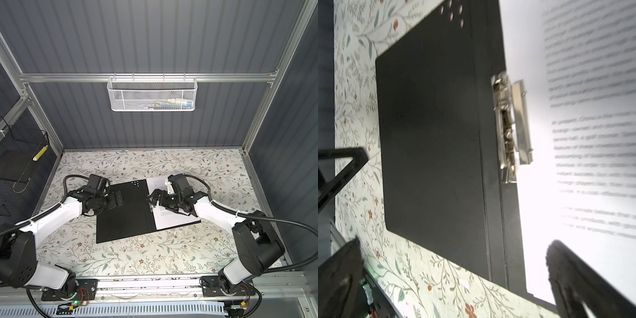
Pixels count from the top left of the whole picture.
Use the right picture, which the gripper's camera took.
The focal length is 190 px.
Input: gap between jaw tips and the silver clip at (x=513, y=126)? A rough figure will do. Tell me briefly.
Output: I'd put it at 122 mm.
